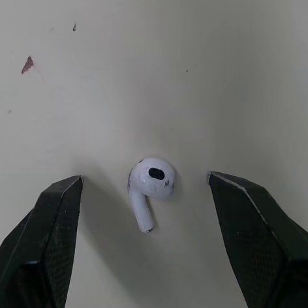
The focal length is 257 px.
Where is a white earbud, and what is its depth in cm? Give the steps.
Position in the image: (149, 185)
Edges: (134, 213), (162, 160)
Apparent size = sqrt((162 - 134)^2 + (213 - 160)^2) = 60 px
Actual size ≈ 2.4 cm
Distance from the camera = focal length * actual size / apparent size = 257 * 2.4 / 60 = 10.3 cm
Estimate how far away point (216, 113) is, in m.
0.10
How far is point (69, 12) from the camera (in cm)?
9.3
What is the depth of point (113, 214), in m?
0.11
